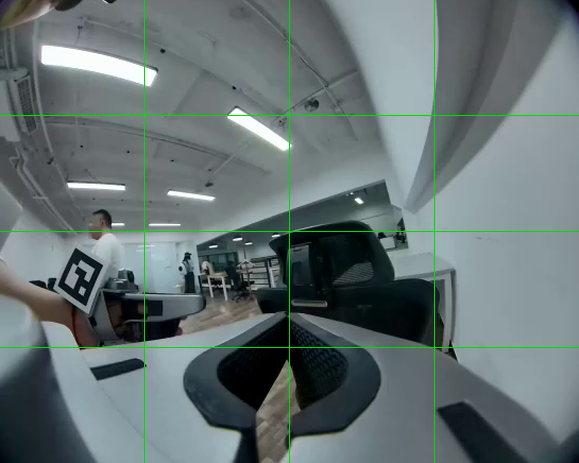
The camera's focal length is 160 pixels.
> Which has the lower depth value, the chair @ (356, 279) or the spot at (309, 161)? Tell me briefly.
The nearer one is the chair @ (356, 279).
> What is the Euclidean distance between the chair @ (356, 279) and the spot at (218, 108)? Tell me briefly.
3.06 metres or so.
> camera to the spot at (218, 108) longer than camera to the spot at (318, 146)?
No.
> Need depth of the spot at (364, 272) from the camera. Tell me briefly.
About 0.36 metres from the camera.
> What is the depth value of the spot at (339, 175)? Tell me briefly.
Estimated at 3.40 metres.
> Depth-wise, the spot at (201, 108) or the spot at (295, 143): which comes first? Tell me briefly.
The spot at (201, 108) sits closer.
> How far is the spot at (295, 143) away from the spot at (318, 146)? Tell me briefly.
About 0.51 metres.
